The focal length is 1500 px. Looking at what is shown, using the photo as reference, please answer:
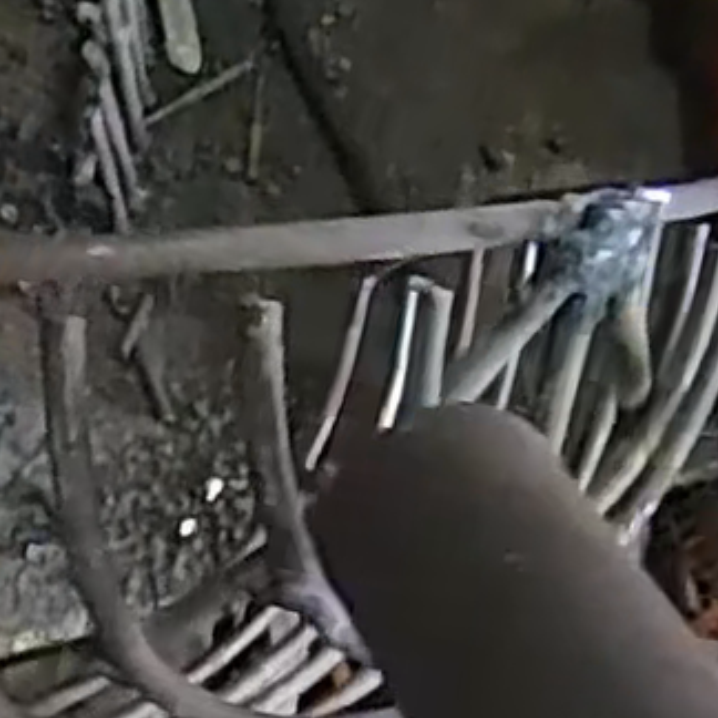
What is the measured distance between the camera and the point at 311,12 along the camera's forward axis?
0.54 meters

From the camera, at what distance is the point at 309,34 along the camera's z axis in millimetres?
535

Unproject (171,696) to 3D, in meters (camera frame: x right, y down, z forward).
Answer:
(-0.025, 0.045, 0.199)

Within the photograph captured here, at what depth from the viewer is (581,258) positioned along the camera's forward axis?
19.7 cm

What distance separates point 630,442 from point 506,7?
0.36m

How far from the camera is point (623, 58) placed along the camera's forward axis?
550mm

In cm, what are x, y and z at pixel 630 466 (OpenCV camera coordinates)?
(4.0, 1.6, 22.7)

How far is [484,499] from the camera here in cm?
16.0

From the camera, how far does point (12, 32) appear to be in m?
0.52

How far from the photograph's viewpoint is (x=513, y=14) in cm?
55.4

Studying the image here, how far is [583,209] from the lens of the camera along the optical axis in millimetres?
196

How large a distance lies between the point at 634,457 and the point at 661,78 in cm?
34.5

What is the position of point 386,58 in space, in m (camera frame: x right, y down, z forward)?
(0.010, -0.107, 0.537)

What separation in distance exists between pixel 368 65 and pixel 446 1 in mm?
43

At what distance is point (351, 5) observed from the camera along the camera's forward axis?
0.54 metres
